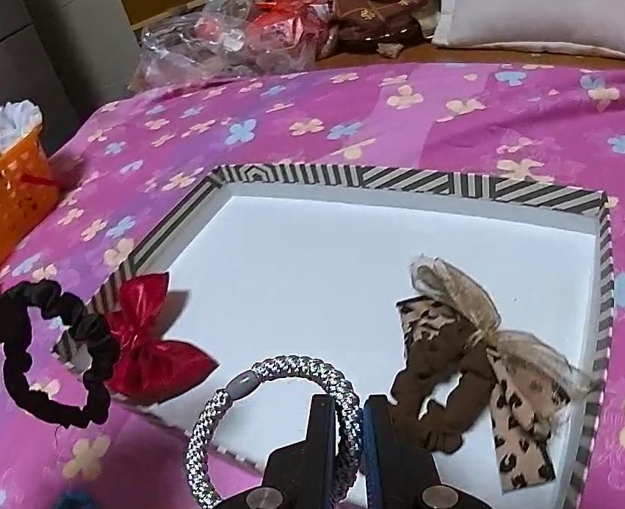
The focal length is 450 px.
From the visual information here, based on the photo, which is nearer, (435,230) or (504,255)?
(504,255)

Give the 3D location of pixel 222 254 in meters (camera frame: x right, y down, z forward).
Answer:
(-0.074, -0.001, 0.366)

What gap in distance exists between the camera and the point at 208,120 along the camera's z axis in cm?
64.9

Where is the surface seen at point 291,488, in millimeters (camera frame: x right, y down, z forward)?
(-5, 44, 78)

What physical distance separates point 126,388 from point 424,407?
17.7 centimetres

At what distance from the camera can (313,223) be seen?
35.9 centimetres

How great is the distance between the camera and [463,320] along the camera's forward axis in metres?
0.215

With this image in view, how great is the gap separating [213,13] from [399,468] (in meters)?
1.046

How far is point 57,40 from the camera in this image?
4.838 feet

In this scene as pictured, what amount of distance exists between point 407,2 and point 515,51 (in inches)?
8.43

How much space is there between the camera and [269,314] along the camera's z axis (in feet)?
0.982

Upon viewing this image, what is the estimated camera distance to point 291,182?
1.256 ft

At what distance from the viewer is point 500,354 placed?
0.189 metres

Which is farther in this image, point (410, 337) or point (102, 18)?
point (102, 18)

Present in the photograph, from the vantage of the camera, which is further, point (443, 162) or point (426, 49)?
point (426, 49)

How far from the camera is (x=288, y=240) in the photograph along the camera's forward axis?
1.155 feet

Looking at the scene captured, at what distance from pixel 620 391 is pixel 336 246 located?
21.6cm

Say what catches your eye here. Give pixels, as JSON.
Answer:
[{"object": "silver braided bracelet", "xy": [261, 413]}]
